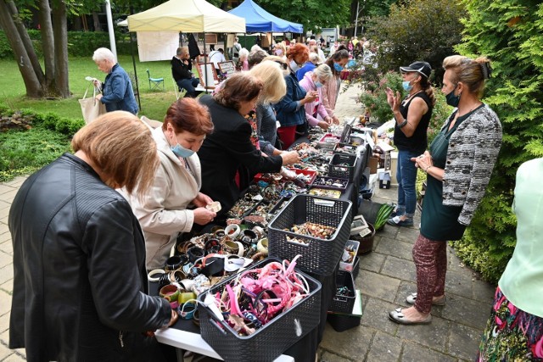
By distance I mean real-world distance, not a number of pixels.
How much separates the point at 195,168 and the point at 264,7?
90.2ft

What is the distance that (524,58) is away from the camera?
9.03ft

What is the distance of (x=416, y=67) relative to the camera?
375 cm

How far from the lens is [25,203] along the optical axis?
1354 millimetres

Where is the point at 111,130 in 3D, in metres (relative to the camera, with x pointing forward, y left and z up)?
(1.37, 0.60, 0.19)

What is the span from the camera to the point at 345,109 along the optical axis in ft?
36.7

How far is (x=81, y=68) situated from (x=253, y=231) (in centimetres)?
2085

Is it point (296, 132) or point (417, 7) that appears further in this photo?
point (417, 7)

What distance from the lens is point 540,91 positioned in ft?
8.76

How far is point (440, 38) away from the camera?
327 inches

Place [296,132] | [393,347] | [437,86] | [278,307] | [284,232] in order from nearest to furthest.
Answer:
[278,307]
[284,232]
[393,347]
[296,132]
[437,86]

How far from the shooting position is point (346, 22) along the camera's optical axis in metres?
31.3

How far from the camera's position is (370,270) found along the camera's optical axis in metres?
3.74

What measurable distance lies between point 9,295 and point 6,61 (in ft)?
79.2

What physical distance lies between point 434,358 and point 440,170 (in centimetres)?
137

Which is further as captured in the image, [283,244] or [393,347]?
[393,347]

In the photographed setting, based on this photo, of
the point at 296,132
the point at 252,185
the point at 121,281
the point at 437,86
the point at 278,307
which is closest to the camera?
the point at 121,281

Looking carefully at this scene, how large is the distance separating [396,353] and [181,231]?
1.82 metres

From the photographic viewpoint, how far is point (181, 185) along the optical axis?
2285mm

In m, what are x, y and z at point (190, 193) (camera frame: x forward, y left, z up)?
(2.36, 0.52, -0.08)

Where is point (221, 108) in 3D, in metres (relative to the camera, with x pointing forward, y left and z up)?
(2.74, 0.38, 0.54)

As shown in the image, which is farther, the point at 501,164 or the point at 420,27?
the point at 420,27

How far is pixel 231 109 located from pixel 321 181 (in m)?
1.11
